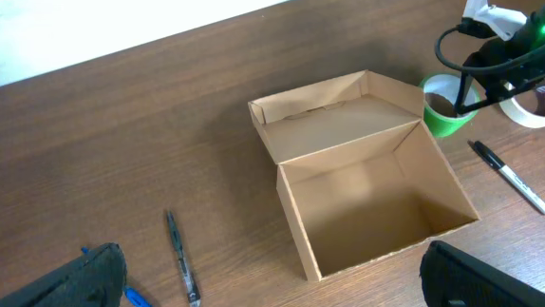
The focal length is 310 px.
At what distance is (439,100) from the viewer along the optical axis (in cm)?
50.3

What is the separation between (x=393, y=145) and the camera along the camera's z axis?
43.6 centimetres

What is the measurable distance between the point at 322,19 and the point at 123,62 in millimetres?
368

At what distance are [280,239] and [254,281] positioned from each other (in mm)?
64

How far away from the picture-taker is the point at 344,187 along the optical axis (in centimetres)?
44.8

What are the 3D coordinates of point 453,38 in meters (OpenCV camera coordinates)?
(0.333, -0.212, 0.554)

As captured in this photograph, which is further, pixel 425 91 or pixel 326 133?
pixel 425 91

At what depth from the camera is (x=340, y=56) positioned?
1.774ft

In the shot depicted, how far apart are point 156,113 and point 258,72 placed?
183mm

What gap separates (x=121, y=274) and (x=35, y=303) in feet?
0.110

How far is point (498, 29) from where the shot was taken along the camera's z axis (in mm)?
361

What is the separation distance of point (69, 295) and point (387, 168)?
44.3 centimetres

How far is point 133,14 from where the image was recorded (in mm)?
500

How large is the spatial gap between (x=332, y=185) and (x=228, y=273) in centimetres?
18.8

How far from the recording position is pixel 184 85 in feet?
1.711

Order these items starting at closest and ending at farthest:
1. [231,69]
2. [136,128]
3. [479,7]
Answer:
1. [479,7]
2. [136,128]
3. [231,69]

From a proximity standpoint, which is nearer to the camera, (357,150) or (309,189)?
(357,150)

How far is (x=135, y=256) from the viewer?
0.417 metres

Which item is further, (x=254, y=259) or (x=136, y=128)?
(x=136, y=128)

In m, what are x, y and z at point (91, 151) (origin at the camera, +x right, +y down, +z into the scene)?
(-0.278, -0.003, 0.478)

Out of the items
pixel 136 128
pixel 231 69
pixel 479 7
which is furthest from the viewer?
pixel 231 69

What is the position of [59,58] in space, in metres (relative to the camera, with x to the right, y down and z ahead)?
(-0.360, -0.160, 0.521)

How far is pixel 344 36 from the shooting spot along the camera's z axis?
1.830ft
